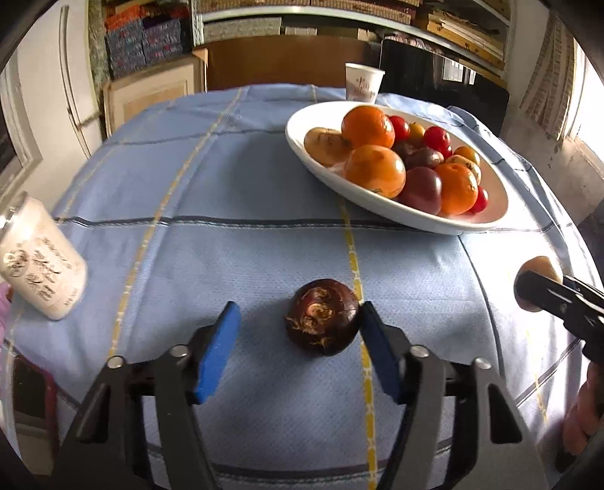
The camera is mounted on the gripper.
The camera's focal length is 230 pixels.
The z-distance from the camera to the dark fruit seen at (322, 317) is 4.3 inches.
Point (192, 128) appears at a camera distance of 11.4 inches.
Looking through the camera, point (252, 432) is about 3.4 inches away.
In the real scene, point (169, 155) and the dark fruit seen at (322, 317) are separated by 10.2 inches, point to point.
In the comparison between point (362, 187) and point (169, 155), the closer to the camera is point (362, 187).
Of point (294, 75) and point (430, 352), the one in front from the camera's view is point (430, 352).
